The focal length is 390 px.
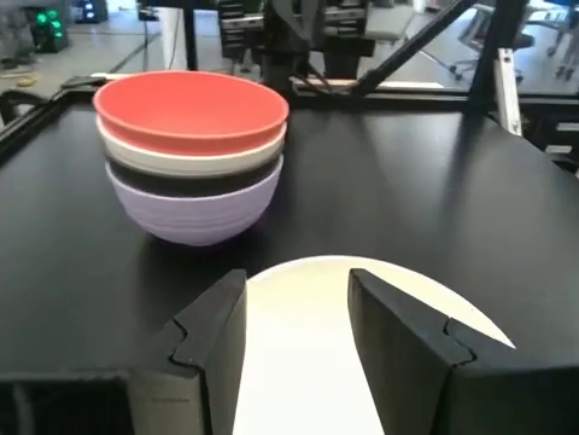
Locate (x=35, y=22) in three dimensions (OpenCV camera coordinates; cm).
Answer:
(-253.4, -194.6, 371.3)

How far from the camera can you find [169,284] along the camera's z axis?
31.4 cm

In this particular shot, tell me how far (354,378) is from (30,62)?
4593 millimetres

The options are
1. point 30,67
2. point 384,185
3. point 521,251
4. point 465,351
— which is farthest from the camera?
point 30,67

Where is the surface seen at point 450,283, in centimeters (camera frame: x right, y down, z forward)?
(13.6, 5.6, 34.0)

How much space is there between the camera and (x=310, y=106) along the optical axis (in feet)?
2.233

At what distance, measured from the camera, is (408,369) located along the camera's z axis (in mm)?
73

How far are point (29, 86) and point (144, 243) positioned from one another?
3.668 m

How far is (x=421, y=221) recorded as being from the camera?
16.29 inches

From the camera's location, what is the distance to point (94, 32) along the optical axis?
481.0cm

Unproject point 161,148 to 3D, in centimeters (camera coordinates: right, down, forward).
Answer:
(-8.8, -4.8, 26.3)

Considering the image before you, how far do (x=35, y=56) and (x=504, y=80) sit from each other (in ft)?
14.833

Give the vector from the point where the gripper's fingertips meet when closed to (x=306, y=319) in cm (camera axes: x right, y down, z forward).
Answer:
(0.8, 4.5, 13.9)

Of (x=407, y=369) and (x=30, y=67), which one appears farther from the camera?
(x=30, y=67)

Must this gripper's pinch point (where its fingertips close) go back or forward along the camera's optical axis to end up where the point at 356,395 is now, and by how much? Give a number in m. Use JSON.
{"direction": "forward", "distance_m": 0.112}

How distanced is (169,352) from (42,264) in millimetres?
326

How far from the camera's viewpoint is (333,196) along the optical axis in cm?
44.3

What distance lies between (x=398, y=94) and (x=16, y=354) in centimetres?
67.4

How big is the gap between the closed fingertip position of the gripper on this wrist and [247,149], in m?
0.193

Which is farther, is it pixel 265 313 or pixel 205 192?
pixel 205 192

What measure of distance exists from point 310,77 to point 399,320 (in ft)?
2.294

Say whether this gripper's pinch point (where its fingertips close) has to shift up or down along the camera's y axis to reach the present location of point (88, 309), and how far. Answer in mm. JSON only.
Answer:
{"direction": "down", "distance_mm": 50}

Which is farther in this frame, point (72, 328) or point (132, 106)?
point (132, 106)

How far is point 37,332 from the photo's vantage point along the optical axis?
265 millimetres

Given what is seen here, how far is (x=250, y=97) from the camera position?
14.44 inches

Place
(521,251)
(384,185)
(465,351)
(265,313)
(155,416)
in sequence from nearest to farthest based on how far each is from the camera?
(155,416) → (465,351) → (265,313) → (521,251) → (384,185)

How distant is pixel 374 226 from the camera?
402 millimetres
